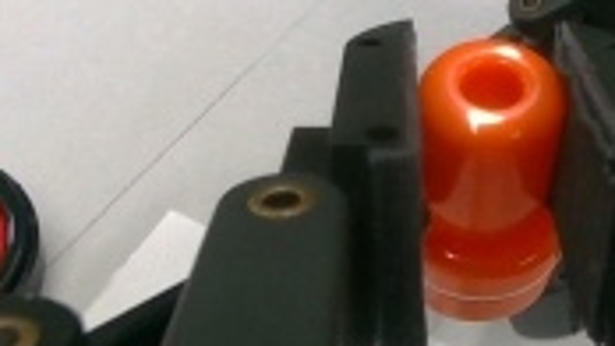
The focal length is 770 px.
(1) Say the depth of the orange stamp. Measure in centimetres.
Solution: That's 9.4 centimetres.
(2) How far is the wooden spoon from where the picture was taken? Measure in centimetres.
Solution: There isn't a wooden spoon in this view.
